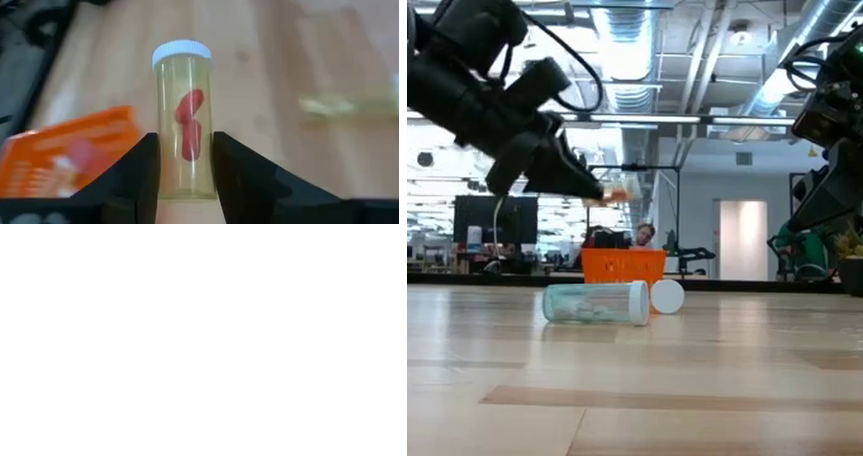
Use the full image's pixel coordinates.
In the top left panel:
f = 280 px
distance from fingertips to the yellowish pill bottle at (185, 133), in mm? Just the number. 14
